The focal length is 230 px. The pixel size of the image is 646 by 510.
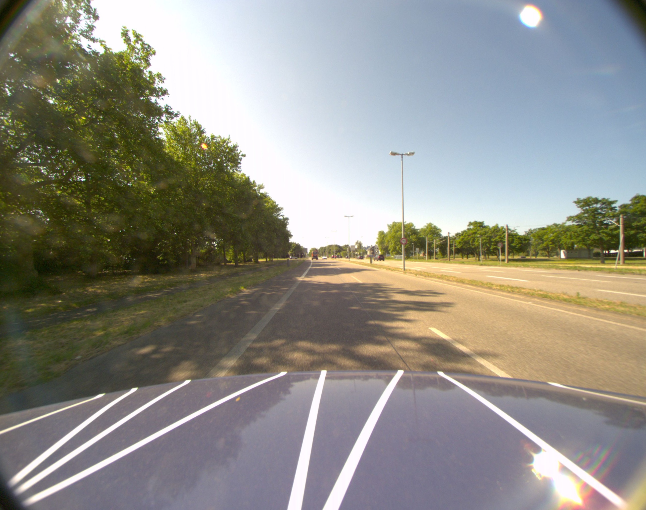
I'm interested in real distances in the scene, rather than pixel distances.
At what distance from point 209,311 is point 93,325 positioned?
2.99 metres

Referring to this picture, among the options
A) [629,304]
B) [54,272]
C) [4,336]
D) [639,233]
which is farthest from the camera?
[639,233]

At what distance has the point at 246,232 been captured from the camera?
24793 millimetres

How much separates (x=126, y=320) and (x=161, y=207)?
38.8 feet

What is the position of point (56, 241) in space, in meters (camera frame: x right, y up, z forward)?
(-12.19, 0.75, 10.34)

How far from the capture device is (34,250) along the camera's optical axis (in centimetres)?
1065

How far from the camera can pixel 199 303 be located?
8.11 metres

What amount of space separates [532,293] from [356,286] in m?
6.97

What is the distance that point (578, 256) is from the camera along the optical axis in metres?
72.4

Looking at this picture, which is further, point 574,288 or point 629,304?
point 574,288

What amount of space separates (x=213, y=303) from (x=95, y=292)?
10145mm

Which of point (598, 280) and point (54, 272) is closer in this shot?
point (598, 280)

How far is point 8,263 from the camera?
1138 centimetres

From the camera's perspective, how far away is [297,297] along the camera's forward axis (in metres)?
9.05

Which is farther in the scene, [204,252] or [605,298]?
[204,252]

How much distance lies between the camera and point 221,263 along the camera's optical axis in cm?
5254

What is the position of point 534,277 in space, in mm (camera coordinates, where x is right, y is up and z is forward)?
(14793, -1404, 15936)

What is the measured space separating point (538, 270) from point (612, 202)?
112 feet

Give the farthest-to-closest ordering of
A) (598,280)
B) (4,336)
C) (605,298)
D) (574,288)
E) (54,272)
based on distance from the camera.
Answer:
(54,272) > (598,280) > (574,288) > (605,298) > (4,336)

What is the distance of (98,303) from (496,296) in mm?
16274

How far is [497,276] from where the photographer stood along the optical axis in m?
16.5

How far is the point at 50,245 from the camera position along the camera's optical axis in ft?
37.9

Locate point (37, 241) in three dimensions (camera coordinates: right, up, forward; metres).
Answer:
(-13.49, 0.74, 10.68)
